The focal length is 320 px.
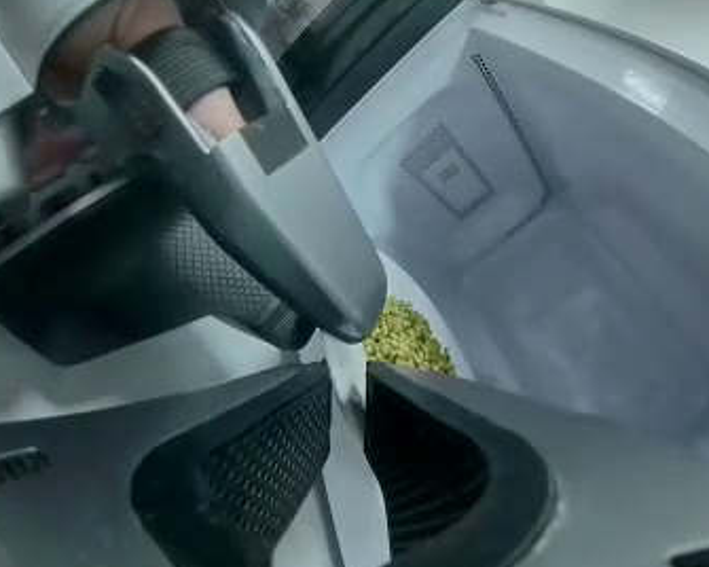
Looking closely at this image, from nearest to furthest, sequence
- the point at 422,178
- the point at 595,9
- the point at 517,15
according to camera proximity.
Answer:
the point at 517,15 → the point at 422,178 → the point at 595,9

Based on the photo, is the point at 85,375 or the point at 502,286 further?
the point at 502,286

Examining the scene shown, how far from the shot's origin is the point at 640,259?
250 mm

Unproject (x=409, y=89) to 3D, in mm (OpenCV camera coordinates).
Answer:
(41, -136, 198)

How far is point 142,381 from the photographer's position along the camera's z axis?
0.134 meters

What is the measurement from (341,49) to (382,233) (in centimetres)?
17.4

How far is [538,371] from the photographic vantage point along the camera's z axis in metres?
0.323

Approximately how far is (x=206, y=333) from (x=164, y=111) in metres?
0.132

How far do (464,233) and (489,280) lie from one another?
0.223ft

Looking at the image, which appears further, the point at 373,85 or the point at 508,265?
the point at 508,265

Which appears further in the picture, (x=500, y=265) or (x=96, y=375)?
(x=500, y=265)

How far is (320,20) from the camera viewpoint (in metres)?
0.168

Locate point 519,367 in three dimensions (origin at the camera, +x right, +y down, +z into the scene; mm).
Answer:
(180, 97, 339)

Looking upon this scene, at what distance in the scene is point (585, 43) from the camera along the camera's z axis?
108mm

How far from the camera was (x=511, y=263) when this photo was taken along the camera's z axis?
1.236 ft

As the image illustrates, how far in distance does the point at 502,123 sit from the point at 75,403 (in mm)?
339

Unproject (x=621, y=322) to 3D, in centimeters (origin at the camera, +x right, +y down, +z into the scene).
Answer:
(26.1, 5.1, 27.2)

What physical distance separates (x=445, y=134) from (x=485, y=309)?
22.1 centimetres

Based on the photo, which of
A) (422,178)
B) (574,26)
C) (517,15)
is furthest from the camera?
(422,178)

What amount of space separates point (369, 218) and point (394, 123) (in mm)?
97

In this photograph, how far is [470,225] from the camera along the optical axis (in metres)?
0.374

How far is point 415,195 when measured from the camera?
12.42 inches

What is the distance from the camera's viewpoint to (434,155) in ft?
0.933
